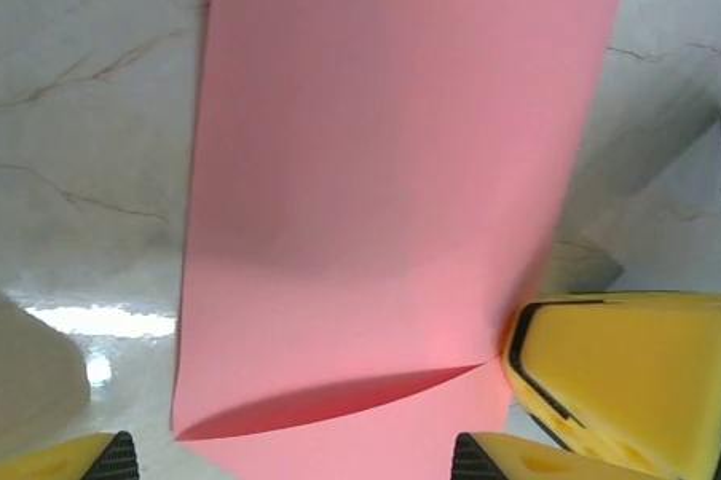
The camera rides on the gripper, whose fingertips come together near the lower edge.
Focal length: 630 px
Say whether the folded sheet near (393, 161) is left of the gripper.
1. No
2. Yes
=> 1
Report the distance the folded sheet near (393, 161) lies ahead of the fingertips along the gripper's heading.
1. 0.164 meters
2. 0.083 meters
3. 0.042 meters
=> 3
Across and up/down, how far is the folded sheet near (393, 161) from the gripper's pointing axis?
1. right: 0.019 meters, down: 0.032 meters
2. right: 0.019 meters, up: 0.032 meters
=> 2
